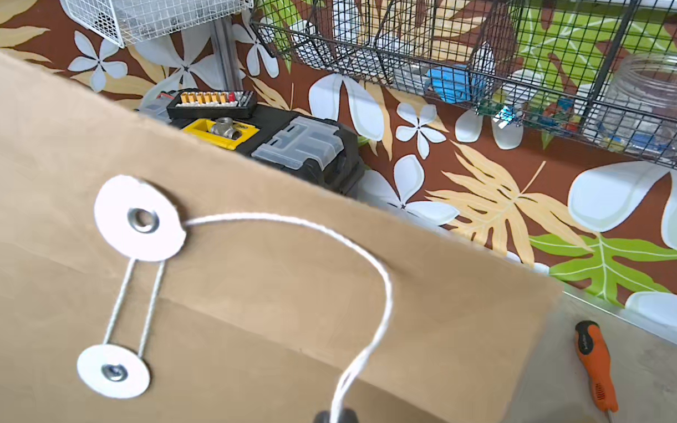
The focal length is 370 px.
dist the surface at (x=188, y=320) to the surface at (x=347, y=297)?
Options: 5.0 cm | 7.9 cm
5.0 cm

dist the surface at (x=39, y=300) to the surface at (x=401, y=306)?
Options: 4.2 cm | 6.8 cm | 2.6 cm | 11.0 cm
11.0 cm

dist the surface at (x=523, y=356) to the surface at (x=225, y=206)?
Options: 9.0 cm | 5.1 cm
9.0 cm

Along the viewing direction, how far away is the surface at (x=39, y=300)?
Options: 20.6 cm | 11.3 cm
11.3 cm

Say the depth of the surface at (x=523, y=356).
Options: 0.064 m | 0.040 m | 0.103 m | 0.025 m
0.103 m

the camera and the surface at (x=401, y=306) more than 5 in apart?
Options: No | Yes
No

